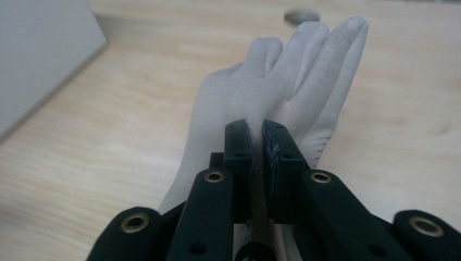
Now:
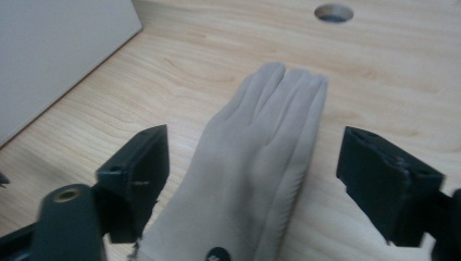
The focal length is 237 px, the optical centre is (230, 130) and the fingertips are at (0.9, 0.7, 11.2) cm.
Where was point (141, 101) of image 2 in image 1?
[118, 119]
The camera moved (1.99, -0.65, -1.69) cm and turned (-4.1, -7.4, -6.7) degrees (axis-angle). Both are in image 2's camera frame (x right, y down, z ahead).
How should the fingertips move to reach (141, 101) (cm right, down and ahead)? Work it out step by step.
In image 1: (118, 119)
Lens distortion: small, but there's too little parallax to triangulate reliably
Depth ≈ 25.5 cm
Right of the camera = (x − centre x) × depth / focal length = (141 − 230) × 25.5 / 237 = -9.6 cm
Down from the camera = (y − centre y) × depth / focal length = (101 − 130) × 25.5 / 237 = -3.1 cm
From the fingertips = (right, down, depth) − fingertips = (-9.6, -3.1, 25.5) − (0.9, 0.7, 11.2) = (-10.5, -3.8, 14.3) cm
If I closed now, would that point be between the fingertips? no
